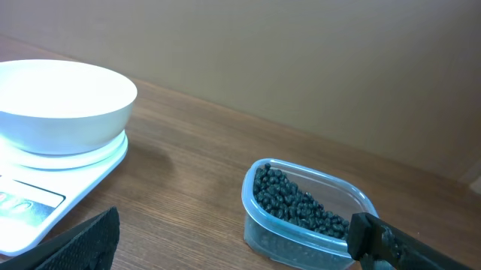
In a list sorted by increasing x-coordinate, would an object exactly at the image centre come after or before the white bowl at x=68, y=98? after
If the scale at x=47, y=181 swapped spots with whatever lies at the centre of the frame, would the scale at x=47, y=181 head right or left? right
